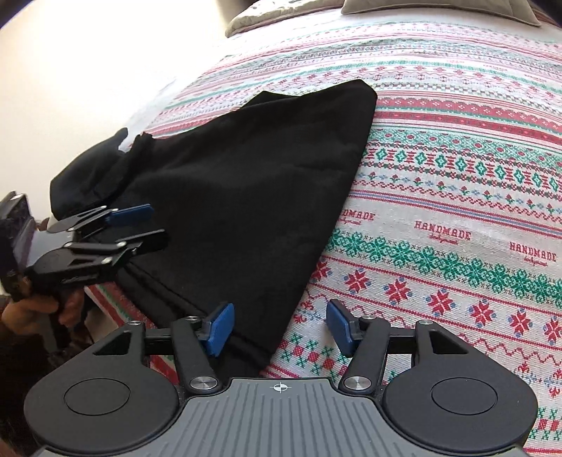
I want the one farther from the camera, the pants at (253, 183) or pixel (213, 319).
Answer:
That's the pants at (253, 183).
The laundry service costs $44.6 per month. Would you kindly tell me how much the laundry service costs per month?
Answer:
$44.6
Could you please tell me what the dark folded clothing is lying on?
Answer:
The patterned, striped bed cover
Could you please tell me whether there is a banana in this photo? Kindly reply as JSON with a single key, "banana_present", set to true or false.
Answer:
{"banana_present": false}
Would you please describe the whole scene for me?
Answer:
A piece of dark, folded clothing lies on a bed covered with a colourful, striped and patterned cloth. A black gripper reaches in from the left, and a black game controller is at the bottom of the view. The wall in the upper left is plain and pale.
